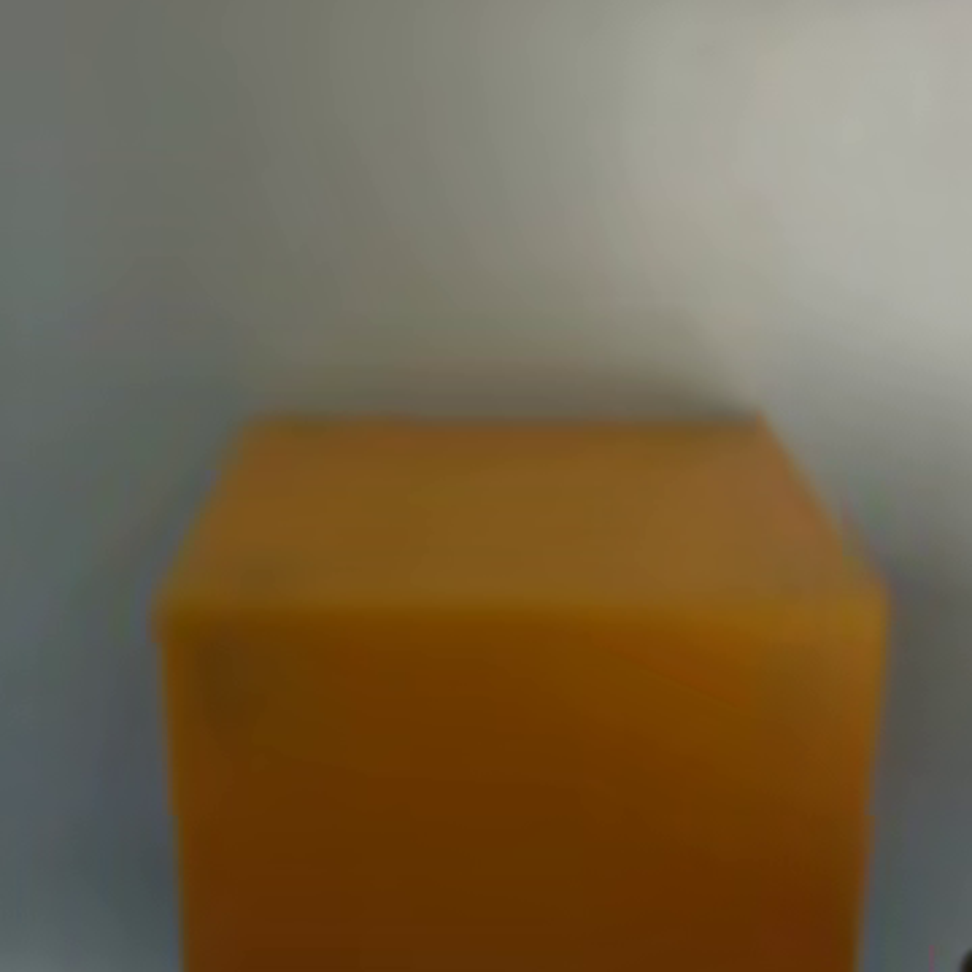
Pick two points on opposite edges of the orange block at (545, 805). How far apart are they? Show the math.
Real span: about 4.4 cm
Endpoints: (178, 802), (866, 808)
Apparent span = sqrt((866 - 178)^2 + (808 - 802)^2) = 688 px
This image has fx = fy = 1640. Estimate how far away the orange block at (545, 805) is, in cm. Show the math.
Depth = focal length * real span / apparent span = 1640 * 4.4 / 688 = 10.5 cm
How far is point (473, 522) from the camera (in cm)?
11.5
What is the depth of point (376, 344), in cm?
13.6
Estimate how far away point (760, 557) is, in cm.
10.8
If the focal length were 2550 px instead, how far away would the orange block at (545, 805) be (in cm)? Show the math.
Depth = focal length * real span / apparent span = 2550 * 4.4 / 688 = 16.3 cm
